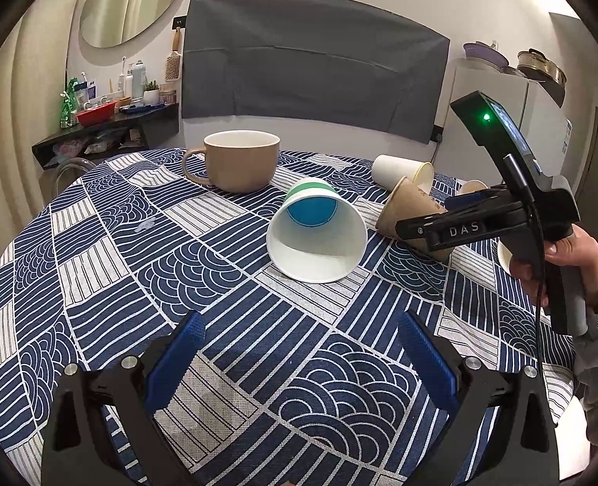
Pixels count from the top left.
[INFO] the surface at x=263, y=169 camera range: 278 millimeters
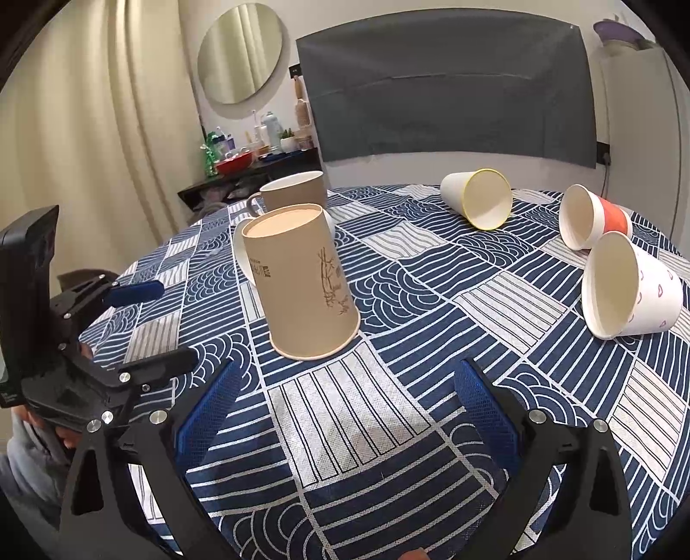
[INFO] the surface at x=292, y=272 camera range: 143 millimeters
